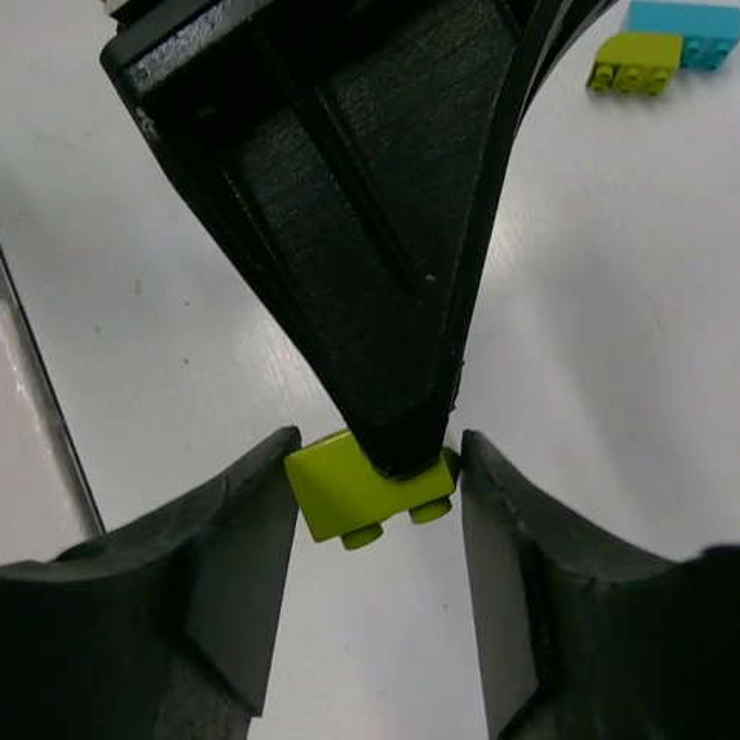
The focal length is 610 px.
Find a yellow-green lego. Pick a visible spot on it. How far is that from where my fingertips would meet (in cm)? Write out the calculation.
Where the fingertips would meet: pixel (378, 442), depth ≈ 14.9 cm
Yellow-green lego: pixel (632, 62), depth ≈ 34.5 cm
Ahead = object depth - fingertip depth = 34.5 - 14.9 = 19.6 cm
Right of the fingertips ≈ 13.9 cm
Down from the fingertips ≈ -19.4 cm
Straight-line distance = √(ahead² + right² + down²) = √(19.6² + 13.9² + (-19.4)²) = 30.9 cm
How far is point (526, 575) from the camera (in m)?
0.071
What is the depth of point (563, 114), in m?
0.380
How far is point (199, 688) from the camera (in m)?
0.078
